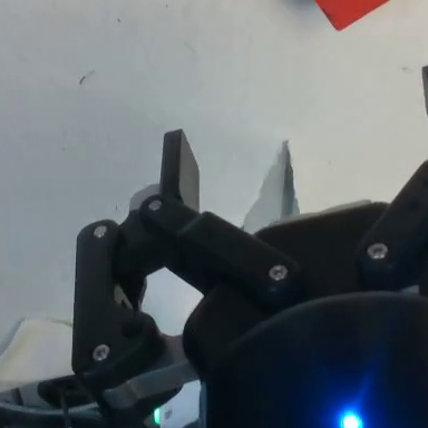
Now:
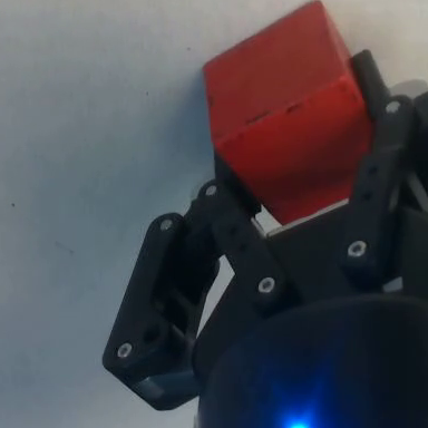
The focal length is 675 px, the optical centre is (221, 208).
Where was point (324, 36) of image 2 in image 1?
out of view
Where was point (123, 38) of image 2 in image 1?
out of view
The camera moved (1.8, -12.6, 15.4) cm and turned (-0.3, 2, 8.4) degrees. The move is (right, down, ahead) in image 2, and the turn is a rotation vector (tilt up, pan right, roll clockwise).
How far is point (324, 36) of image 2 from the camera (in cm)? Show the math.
In image 1: out of view, so can't triangulate
Depth by eye ≈ 22.4 cm
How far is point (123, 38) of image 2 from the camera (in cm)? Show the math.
In image 1: out of view, so can't triangulate
Depth by eye ≈ 24.4 cm
